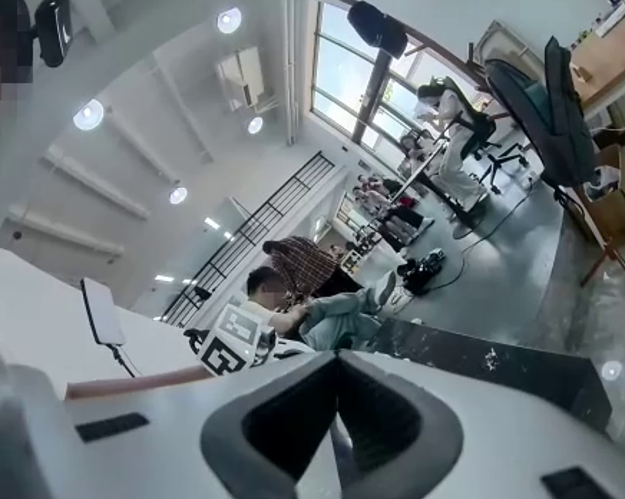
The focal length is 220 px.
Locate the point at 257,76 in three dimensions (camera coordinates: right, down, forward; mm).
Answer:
(-1417, -4139, 4356)

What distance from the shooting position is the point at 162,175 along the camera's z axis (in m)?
5.323

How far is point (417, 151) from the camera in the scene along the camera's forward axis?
2.424m

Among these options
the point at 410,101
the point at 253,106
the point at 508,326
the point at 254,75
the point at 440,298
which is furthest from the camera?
the point at 253,106

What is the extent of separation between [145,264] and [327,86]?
7220 millimetres

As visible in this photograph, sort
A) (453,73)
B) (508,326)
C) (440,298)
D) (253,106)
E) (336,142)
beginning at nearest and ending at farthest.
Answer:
(508,326) → (440,298) → (453,73) → (253,106) → (336,142)

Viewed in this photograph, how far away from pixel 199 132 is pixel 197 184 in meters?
1.498

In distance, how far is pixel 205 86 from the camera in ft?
14.351

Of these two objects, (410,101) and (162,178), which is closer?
(410,101)

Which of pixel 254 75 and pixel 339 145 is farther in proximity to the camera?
pixel 339 145

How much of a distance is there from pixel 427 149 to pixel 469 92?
1.995 m

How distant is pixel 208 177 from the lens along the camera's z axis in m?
6.010

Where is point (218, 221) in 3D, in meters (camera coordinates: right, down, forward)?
(-2.853, -0.836, 6.345)

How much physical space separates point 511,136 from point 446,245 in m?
1.862

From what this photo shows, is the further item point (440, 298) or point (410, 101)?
point (410, 101)

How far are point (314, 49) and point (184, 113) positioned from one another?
3537mm

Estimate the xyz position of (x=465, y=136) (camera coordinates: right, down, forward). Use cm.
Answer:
(137.4, -103.7, 155.2)

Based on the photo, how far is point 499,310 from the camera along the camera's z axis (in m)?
0.827

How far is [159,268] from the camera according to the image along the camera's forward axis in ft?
19.560

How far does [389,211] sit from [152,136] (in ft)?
18.680

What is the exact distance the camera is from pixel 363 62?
3.661 metres

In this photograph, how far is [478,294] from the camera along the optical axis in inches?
42.01

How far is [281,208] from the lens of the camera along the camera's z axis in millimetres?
6315
